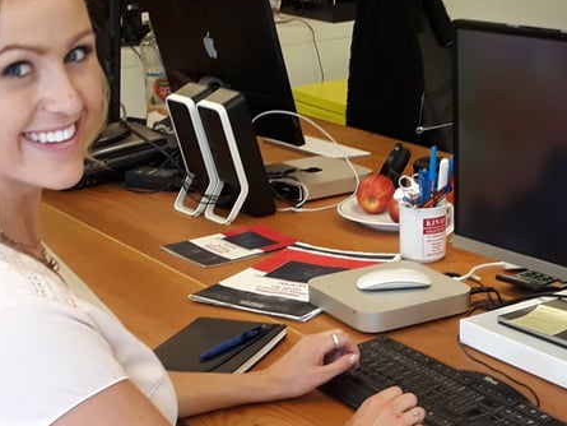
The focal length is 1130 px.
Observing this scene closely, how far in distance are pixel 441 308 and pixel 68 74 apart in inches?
28.1

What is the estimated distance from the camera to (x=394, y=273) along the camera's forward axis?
1.79 metres

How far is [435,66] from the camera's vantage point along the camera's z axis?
3400mm

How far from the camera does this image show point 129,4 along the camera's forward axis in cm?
350

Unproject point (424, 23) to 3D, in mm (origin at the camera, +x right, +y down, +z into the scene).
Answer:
(419, -560, 3353)

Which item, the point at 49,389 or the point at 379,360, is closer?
the point at 49,389

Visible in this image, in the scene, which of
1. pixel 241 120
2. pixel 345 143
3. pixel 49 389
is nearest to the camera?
pixel 49 389

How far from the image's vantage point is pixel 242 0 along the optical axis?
2451 mm

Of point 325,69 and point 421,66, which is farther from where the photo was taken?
point 325,69

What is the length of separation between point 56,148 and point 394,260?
0.85 meters

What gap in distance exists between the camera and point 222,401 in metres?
1.51

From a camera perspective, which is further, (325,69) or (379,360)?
(325,69)

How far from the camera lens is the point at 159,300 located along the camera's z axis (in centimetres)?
192

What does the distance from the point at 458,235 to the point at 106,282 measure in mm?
658

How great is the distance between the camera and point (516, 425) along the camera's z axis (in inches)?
53.1

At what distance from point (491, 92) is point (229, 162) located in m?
0.83

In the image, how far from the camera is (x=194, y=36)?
268cm

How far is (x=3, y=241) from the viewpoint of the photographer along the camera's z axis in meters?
1.33

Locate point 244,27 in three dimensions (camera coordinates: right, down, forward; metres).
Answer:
(-0.08, -0.40, 2.49)

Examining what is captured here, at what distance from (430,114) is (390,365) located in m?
1.91

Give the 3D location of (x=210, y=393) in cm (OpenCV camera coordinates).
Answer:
(-10, 24, 151)

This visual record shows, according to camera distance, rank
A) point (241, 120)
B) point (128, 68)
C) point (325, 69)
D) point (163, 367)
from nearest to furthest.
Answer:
point (163, 367)
point (241, 120)
point (128, 68)
point (325, 69)

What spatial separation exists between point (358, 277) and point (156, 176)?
880 mm
